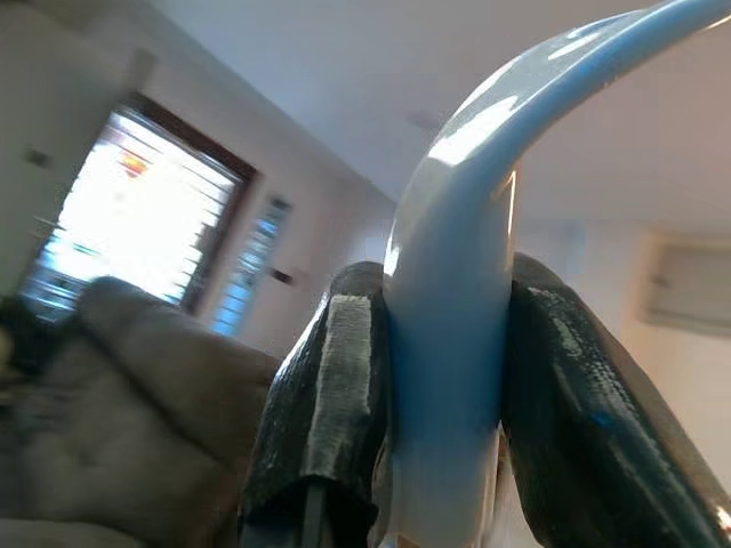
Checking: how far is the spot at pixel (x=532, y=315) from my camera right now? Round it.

7 centimeters

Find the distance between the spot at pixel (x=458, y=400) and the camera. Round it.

8 centimeters

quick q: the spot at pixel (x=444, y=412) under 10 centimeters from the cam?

Yes

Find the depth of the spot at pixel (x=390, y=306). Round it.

7 centimeters

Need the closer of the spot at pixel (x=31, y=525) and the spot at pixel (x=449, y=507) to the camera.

The spot at pixel (x=449, y=507)

